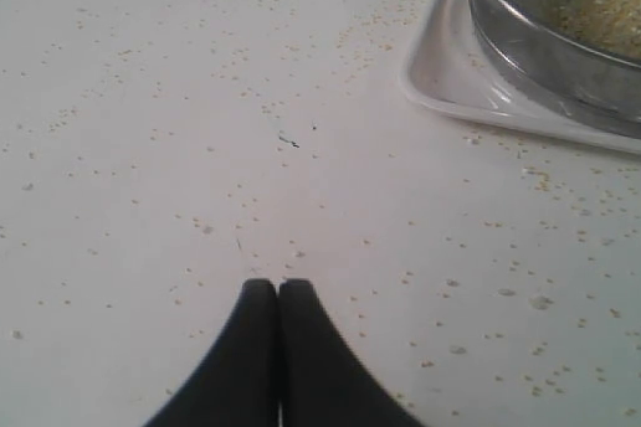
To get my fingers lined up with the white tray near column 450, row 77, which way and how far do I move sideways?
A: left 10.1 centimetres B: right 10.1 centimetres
B
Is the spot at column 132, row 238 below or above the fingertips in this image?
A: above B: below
A
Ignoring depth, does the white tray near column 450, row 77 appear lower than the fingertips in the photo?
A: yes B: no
B
